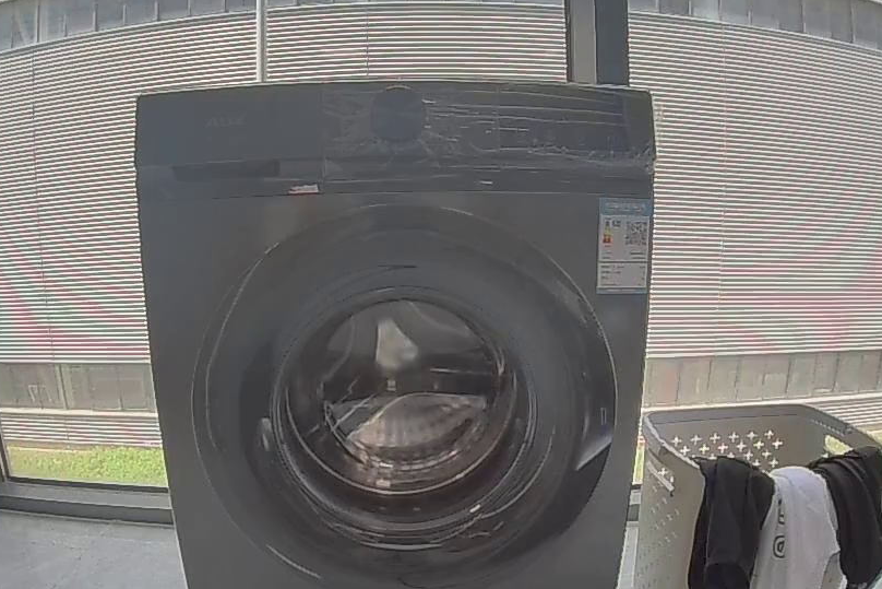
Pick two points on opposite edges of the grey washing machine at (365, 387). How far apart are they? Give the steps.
Real span ~ 58.4 cm
Opposite edges: (158, 395), (641, 378)
Span in the image = sqrt((641 - 158)**2 + (395 - 378)**2) = 483 px
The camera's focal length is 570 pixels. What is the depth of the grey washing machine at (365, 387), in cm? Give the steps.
Distance from the camera = focal length * real span / span in the image = 570 * 58.4 / 483 = 68.9 cm
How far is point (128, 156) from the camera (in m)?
1.155
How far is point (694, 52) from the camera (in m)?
1.061
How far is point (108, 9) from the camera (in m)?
1.090
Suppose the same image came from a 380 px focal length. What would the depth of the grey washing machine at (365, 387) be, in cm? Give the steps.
Distance from the camera = focal length * real span / span in the image = 380 * 58.4 / 483 = 45.9 cm
